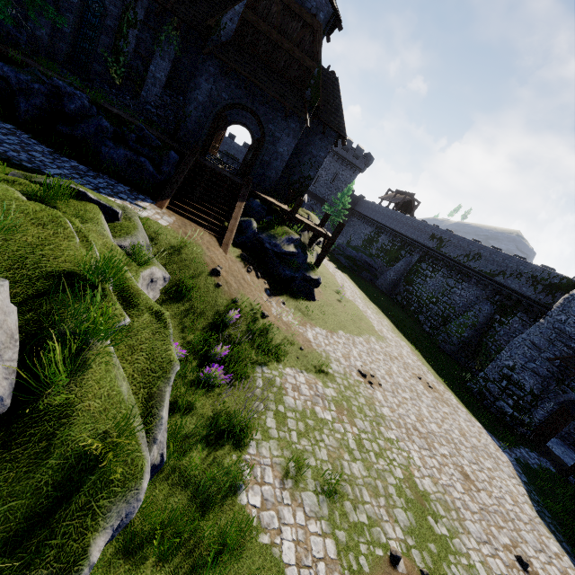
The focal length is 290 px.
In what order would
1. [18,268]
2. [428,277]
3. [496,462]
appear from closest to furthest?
[18,268], [496,462], [428,277]

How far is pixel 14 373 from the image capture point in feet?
10.5

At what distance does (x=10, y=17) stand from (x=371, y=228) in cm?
4589

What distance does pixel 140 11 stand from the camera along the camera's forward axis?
52.2ft

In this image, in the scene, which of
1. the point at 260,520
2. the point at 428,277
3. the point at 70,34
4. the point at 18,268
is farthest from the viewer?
the point at 428,277

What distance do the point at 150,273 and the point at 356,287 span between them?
2551cm

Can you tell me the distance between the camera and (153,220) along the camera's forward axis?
10.1m

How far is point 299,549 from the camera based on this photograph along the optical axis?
5293mm

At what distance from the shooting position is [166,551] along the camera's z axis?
4.23 metres

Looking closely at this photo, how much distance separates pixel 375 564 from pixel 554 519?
1096 cm

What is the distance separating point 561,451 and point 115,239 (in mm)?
29531

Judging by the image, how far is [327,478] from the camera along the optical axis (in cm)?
683

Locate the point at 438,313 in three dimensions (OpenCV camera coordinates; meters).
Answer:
(16.27, 2.75, 30.89)

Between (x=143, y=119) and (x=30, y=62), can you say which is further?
(x=143, y=119)

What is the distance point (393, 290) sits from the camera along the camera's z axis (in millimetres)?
38344

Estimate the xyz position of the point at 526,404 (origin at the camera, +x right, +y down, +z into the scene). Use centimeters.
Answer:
(1513, 744, 1823)

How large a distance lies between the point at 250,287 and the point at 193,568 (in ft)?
29.7

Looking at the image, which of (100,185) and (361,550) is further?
(100,185)

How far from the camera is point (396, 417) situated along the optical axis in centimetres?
1127

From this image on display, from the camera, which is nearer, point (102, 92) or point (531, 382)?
point (102, 92)

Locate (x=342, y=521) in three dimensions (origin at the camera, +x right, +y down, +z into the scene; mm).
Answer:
(1196, 5066, 6223)

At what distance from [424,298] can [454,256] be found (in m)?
5.59

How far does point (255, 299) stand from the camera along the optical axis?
38.5 ft
